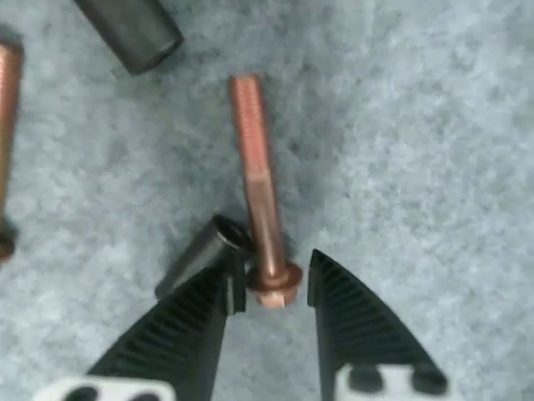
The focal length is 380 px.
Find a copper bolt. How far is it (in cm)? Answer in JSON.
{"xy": [257, 167], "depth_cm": 11.9}
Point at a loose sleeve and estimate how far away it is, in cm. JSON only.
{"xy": [198, 255], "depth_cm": 11.9}
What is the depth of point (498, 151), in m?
0.126
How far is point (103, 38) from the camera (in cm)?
10.4
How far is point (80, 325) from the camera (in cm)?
15.5
